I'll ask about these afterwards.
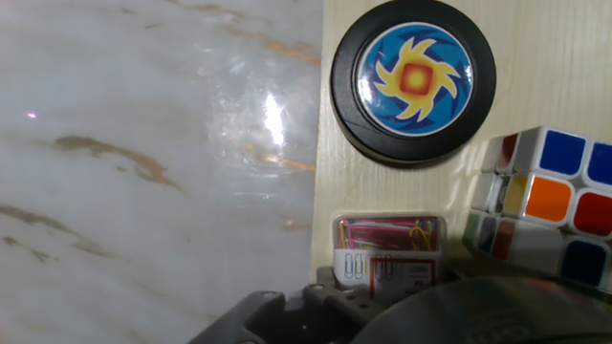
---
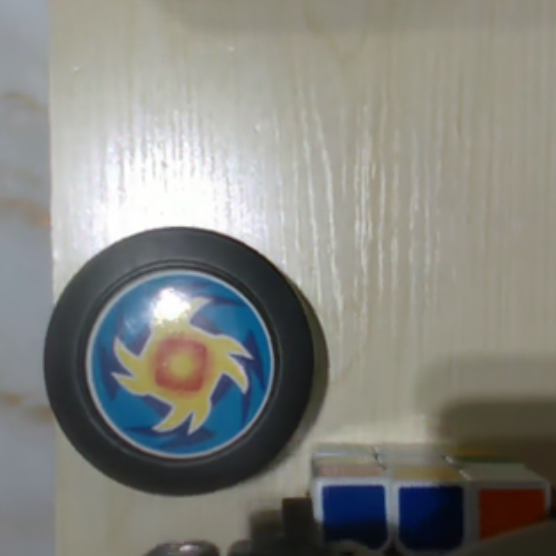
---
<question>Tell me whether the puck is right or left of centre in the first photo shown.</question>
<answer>Right</answer>
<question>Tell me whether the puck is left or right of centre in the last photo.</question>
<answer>Left</answer>
